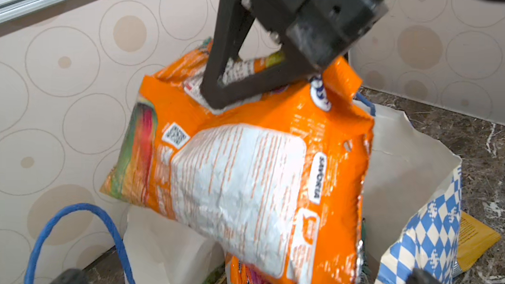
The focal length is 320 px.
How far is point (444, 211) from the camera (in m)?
0.253
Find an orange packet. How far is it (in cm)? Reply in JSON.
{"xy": [255, 170], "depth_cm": 14.3}
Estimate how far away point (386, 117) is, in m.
0.321
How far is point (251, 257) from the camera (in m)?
0.139
